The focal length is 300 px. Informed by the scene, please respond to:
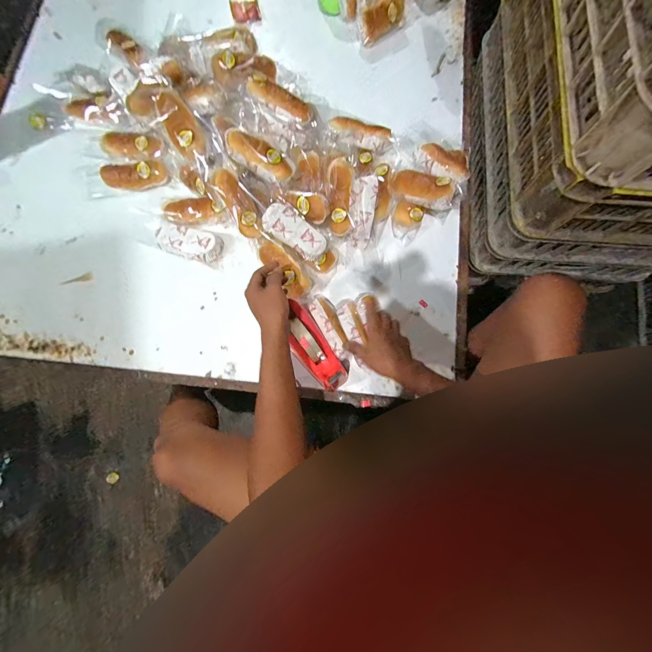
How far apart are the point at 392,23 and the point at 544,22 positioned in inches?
18.79

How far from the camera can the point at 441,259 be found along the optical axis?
700 mm

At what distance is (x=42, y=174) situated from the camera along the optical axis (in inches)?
28.35

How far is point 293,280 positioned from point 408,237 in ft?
0.942

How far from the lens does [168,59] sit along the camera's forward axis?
639mm

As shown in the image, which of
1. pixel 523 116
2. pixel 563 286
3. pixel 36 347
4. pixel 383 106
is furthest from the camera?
pixel 383 106

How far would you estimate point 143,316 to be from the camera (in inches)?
26.71

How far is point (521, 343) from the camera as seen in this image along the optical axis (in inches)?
21.09

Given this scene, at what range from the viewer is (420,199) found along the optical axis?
64.4 cm

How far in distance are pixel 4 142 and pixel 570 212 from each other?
1.246m

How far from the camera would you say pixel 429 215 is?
0.710 metres

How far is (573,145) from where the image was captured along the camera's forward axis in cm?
41.3

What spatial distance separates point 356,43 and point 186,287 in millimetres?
821

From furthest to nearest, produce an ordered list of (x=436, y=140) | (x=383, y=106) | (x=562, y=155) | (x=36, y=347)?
(x=383, y=106), (x=436, y=140), (x=36, y=347), (x=562, y=155)

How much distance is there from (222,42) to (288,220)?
0.494 metres

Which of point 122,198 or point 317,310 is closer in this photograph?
point 317,310

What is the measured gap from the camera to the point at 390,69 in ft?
2.645

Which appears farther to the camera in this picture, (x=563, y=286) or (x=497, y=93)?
(x=497, y=93)

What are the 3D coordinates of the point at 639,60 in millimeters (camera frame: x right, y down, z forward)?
(340, -287, 327)

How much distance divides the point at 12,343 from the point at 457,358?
37.64 inches

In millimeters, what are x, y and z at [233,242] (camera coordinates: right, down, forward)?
(-215, -194, 700)

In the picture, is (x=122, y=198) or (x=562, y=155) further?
(x=122, y=198)

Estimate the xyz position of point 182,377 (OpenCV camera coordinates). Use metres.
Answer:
(-0.306, 0.110, 0.644)
